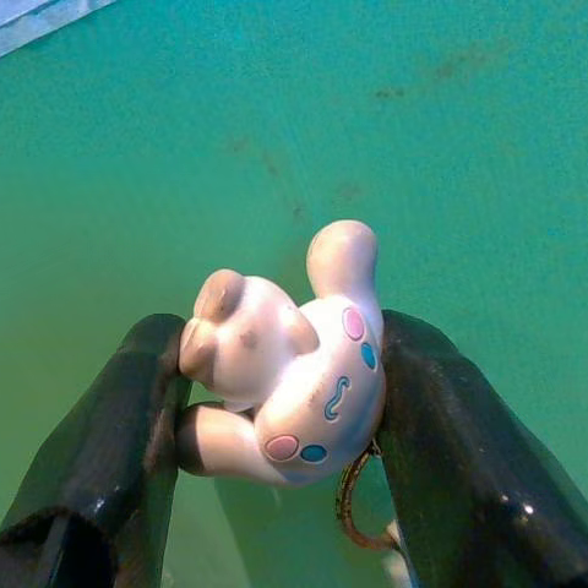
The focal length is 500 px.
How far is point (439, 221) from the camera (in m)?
0.12
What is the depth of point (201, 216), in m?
0.12
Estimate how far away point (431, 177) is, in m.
0.12
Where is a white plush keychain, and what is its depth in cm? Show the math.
Position in the image: (295, 373)
Edges: (180, 352), (379, 352)
Span in pixels = 379 − 180 = 199 px
Physical span ≈ 3.3 cm
Depth = focal length × physical span ÷ span in pixels = 500 × 3.3 ÷ 199 = 8.3 cm
